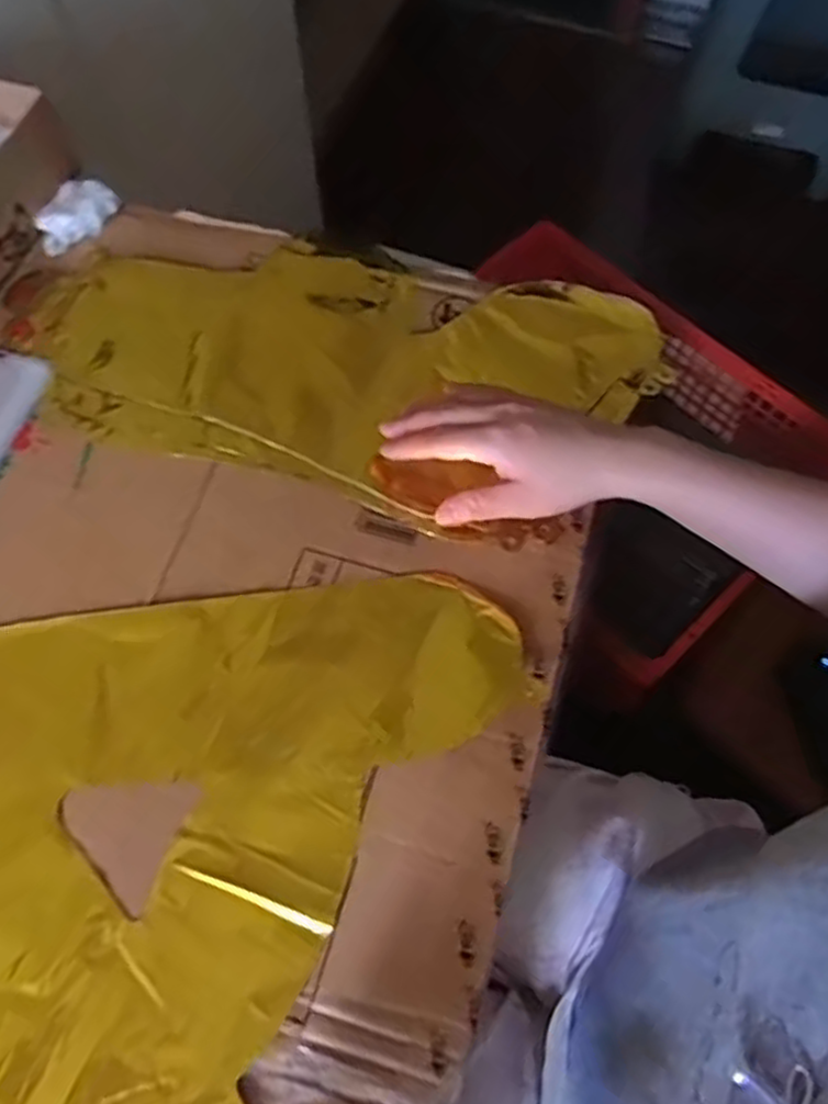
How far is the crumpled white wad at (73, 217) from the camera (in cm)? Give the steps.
Opposite edges: (103, 183), (44, 252)
Actual span ≈ 6.9 cm
Span in pixels = √((103 - 44)² + (252 - 183)²) = 91 px
Focal length ≈ 810 px
Depth = focal length · actual span / span in pixels = 810 · 6.9 / 91 = 61.4 cm
